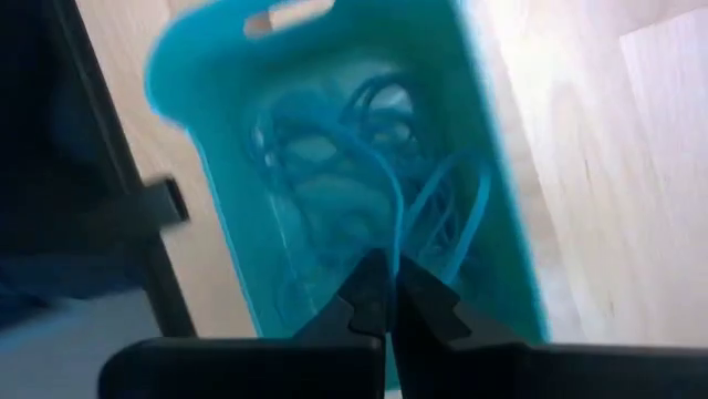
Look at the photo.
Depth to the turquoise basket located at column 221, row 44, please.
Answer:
13 centimetres
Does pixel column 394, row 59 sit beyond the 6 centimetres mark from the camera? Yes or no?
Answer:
yes
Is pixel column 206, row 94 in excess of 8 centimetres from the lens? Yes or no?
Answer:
yes
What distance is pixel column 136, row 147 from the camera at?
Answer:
18 centimetres
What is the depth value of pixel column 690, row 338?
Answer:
16 centimetres
